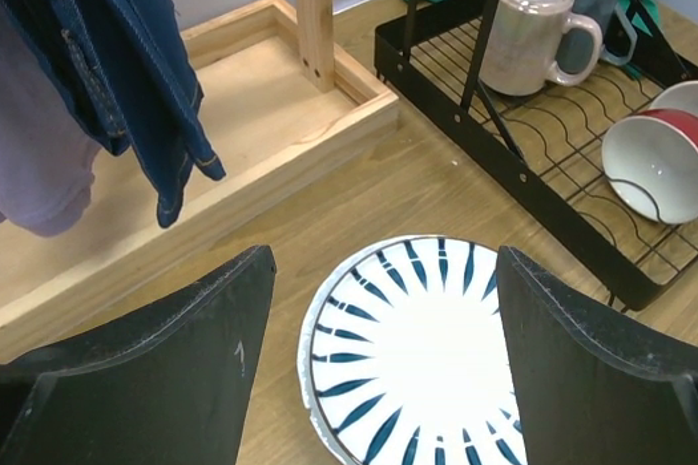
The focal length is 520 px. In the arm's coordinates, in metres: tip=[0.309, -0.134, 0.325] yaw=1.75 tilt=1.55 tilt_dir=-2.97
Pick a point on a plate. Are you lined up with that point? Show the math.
Plate: pixel (407, 352)
Where the gripper would land if lowered straight down: (372, 460)
Error right in the image: about 0.024 m
Error up in the image: about 0.078 m
Image right, in the arm's axes = (cos(yaw), sin(yaw)) = (cos(1.75), sin(1.75)) = (-0.178, 0.984)
Image up, in the arm's axes = (-sin(yaw), cos(yaw)) = (-0.984, -0.178)
Move = error right * image right + error up * image up = 0.024 * (-0.178, 0.984) + 0.078 * (-0.984, -0.178) = (-0.081, 0.010) m
New position = tip + move = (0.309, -0.134) + (-0.081, 0.010) = (0.228, -0.124) m
Distance to move = sqrt((-0.081)^2 + 0.010^2) = 0.082 m
Lined up (within 0.02 m)? 0.082 >= 0.02, so no
